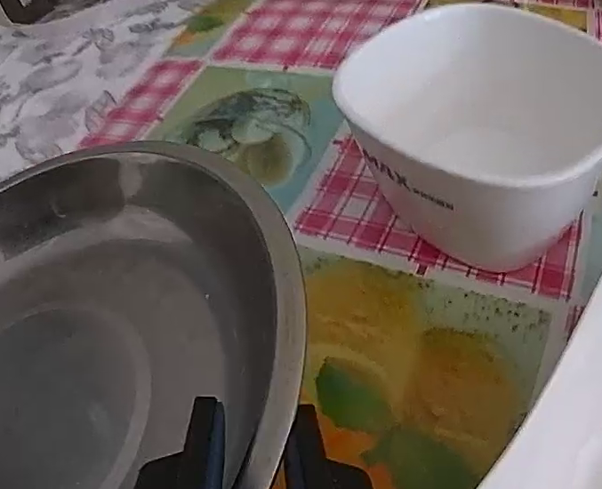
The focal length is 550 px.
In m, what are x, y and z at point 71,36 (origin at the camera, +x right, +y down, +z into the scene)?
(-0.216, -0.204, 0.466)

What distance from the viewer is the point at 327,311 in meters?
0.213

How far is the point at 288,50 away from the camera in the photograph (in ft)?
1.129

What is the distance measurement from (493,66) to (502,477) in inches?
7.00

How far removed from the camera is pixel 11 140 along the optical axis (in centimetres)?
36.1

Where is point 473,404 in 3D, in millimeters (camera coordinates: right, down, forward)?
(61, 54, 177)

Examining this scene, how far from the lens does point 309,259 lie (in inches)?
9.10

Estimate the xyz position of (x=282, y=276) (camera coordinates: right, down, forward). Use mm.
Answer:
(-4, 8, 128)

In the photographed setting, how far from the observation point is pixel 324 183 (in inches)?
10.17

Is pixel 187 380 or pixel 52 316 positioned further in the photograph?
pixel 52 316

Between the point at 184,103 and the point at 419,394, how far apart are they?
23.4 centimetres

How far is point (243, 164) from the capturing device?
28.1 cm

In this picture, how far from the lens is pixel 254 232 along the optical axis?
0.145 metres

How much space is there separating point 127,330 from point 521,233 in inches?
5.35

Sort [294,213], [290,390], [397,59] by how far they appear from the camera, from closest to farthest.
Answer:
[290,390] < [397,59] < [294,213]

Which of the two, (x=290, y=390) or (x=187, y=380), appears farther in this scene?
(x=187, y=380)

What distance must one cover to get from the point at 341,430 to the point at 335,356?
3.0cm

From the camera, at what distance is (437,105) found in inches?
9.75

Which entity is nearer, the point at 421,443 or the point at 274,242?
the point at 274,242

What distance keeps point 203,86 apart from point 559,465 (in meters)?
0.295

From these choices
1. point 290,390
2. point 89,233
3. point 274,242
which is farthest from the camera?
point 89,233

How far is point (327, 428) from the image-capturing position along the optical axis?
0.182 m

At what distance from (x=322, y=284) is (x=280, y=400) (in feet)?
0.371
